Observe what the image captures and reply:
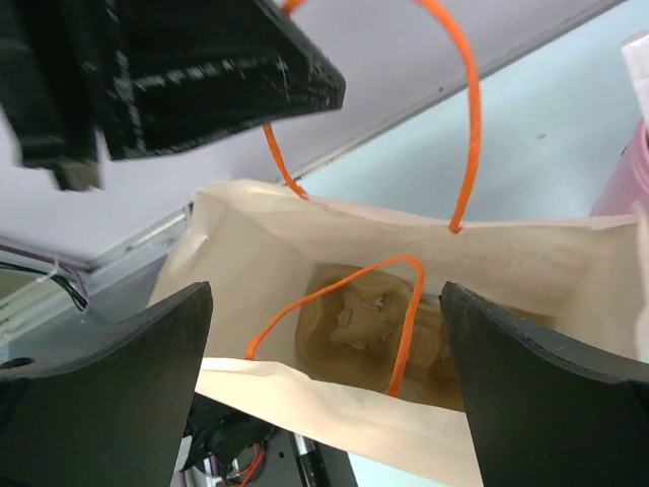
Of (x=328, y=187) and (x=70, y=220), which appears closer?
(x=328, y=187)

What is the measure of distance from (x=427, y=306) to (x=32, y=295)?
0.618m

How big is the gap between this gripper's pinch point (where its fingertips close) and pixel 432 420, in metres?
0.068

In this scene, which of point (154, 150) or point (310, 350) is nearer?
point (154, 150)

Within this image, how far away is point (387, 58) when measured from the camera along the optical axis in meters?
0.475

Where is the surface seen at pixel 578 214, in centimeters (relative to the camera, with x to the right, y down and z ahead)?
(24.9, -2.6, 38.2)

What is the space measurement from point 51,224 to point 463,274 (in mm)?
545

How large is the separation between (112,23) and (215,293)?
0.180m

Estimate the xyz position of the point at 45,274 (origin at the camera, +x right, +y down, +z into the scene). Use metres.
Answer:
(-0.410, 0.049, 0.572)

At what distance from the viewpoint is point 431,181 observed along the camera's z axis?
0.451 meters

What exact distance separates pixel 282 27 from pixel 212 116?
35mm

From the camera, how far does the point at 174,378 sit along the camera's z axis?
0.113 meters

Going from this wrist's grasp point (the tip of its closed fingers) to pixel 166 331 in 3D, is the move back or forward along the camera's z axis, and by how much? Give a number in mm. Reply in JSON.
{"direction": "back", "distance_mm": 41}

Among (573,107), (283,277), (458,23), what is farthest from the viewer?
(458,23)

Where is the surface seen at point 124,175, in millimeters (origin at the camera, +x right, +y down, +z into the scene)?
(-259, -85, 507)

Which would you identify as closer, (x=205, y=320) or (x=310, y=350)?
(x=205, y=320)

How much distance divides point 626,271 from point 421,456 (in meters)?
0.111

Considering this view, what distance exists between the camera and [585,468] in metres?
0.068

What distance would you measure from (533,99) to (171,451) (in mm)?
481

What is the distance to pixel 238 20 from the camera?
113 millimetres

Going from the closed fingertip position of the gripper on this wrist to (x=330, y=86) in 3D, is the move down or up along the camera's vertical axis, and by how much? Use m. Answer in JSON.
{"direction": "up", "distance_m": 0.073}

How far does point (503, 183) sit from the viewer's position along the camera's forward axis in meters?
0.420

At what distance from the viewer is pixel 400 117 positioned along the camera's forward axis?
1.805 feet

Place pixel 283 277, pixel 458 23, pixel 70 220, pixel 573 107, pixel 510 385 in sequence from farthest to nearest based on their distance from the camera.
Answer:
pixel 70 220, pixel 458 23, pixel 573 107, pixel 283 277, pixel 510 385

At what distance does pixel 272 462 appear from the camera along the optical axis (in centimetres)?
41.6

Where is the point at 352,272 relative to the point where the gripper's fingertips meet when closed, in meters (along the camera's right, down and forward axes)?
(0.025, 0.010, 0.200)

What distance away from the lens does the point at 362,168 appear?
1.609ft
